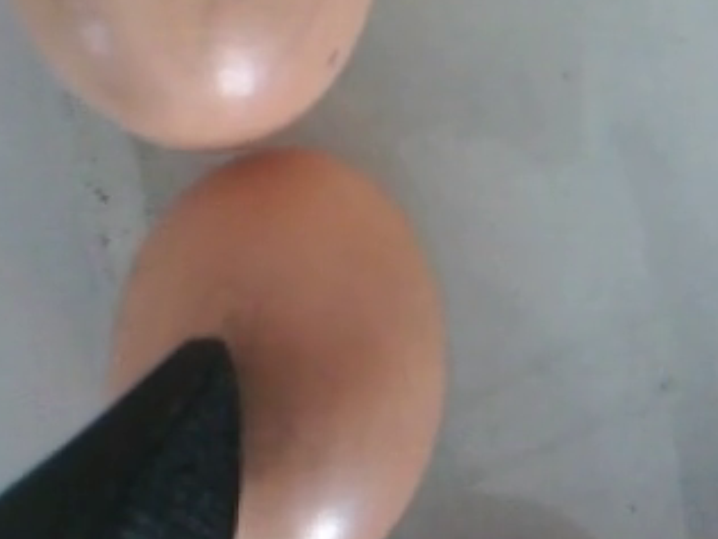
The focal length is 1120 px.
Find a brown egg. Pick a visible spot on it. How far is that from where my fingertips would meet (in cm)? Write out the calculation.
Where the fingertips would meet: pixel (494, 418), depth: about 12.0 cm
Brown egg: pixel (285, 258), depth: about 13.3 cm
Forward = object depth - fingertip depth = 13.3 - 12.0 = 1.3 cm
Right of the fingertips: about -2.5 cm
Down from the fingertips: about -1.6 cm
Total distance = sqrt(forward^2 + right^2 + down^2) = sqrt(1.3^2 + (-2.5)^2 + (-1.6)^2) = 3.2 cm
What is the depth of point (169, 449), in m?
0.095
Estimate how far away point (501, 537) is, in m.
0.191
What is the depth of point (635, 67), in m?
0.170
